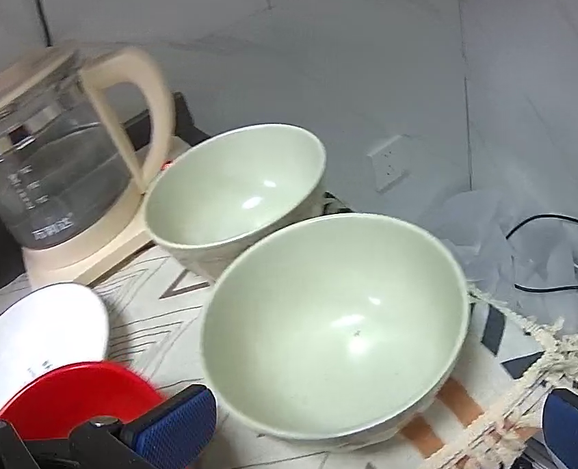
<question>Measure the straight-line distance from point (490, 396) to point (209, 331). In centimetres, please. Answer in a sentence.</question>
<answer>The Euclidean distance from point (490, 396) to point (209, 331) measures 17.3cm.</answer>
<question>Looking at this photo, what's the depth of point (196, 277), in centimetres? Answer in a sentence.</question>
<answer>The estimated depth of point (196, 277) from the camera is 42.8cm.</answer>
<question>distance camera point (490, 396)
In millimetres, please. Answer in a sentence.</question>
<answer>In this image, the depth of point (490, 396) is roughly 283mm.</answer>
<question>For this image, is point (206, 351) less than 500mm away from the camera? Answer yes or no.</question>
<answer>yes</answer>
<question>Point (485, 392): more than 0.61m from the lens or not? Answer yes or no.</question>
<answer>no</answer>
